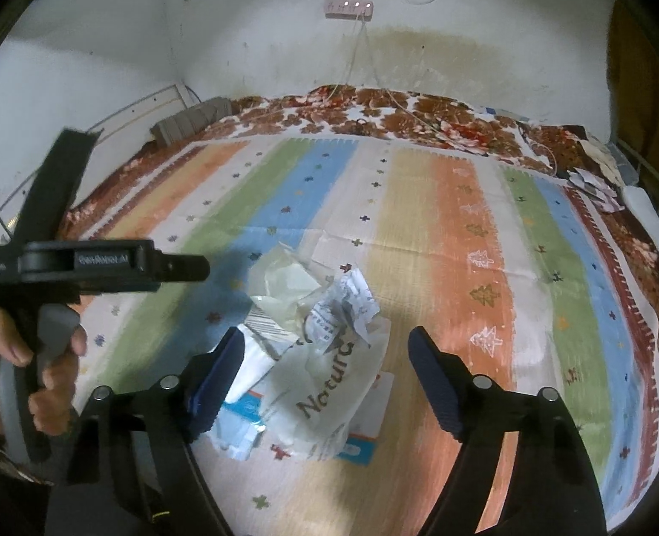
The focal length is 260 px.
Determine whether the surface at [326, 195] is positioned farther from the camera than the surface at [341, 380]. True or false?
True.

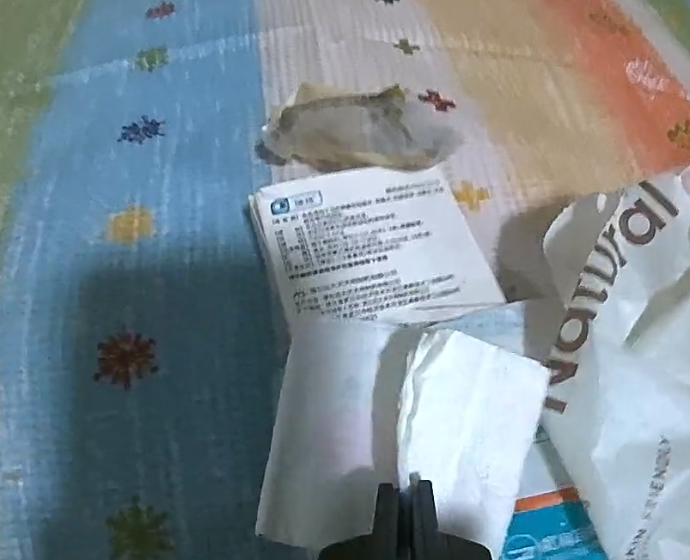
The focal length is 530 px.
Determine whether the surface at [159, 341] is positioned farther from the camera than the surface at [64, 451]. True or false?
True.

